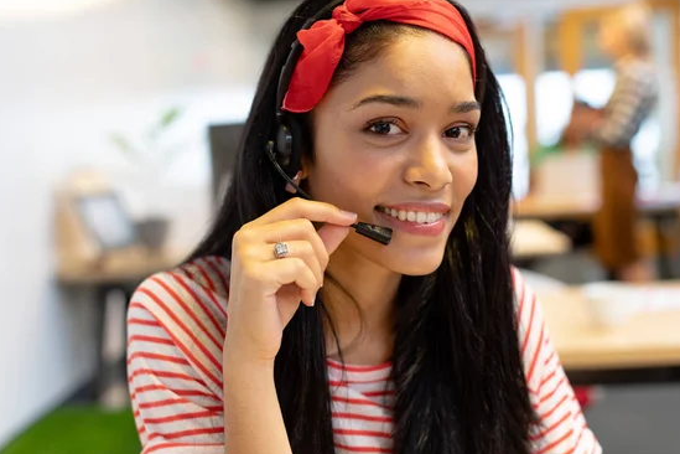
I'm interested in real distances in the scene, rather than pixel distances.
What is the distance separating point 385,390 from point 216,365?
0.25m

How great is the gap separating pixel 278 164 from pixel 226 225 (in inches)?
6.6

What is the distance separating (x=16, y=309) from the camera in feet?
10.2

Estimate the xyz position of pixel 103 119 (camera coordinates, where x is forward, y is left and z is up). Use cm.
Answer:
(420, 130, 59)

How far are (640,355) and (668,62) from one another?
26.8 ft

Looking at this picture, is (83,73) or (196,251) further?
(83,73)

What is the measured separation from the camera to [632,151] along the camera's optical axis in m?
4.69

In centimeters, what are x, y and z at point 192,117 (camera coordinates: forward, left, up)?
(658, 126, 94)

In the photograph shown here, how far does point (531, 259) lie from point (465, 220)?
3047 millimetres

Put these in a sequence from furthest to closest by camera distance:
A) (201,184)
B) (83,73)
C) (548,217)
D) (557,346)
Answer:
1. (201,184)
2. (548,217)
3. (83,73)
4. (557,346)

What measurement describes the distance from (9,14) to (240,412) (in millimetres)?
2781

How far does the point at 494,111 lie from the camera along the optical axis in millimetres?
1112

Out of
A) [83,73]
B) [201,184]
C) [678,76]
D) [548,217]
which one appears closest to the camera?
[83,73]

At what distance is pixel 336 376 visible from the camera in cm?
106

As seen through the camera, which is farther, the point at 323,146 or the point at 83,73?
the point at 83,73

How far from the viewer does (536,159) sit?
6.01 m

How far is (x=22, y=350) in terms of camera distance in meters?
3.18

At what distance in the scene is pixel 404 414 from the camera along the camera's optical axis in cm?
105

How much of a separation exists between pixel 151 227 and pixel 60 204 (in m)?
0.43

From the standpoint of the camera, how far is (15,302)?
10.2 feet

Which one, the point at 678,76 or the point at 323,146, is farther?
the point at 678,76

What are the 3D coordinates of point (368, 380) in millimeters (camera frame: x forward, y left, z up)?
(1080, -40, -217)

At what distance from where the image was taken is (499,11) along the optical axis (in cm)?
897
